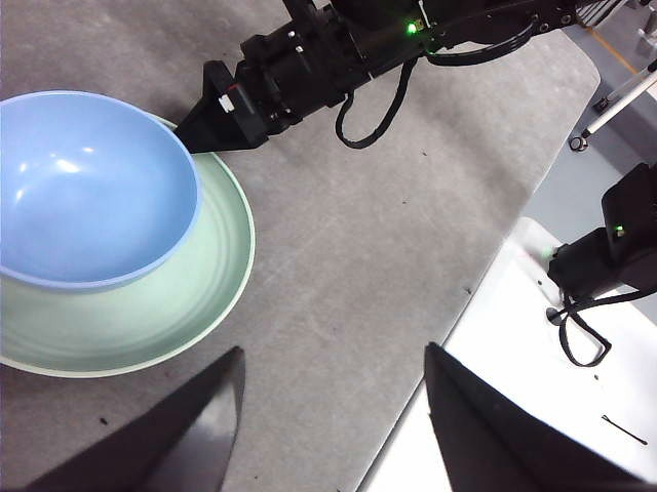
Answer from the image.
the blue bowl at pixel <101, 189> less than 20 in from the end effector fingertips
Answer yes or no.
yes
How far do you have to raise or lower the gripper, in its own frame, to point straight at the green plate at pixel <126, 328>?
3.2 in down
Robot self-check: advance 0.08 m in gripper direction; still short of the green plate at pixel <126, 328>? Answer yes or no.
yes
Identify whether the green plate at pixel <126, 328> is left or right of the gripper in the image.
left
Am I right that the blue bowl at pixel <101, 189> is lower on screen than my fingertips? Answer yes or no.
no
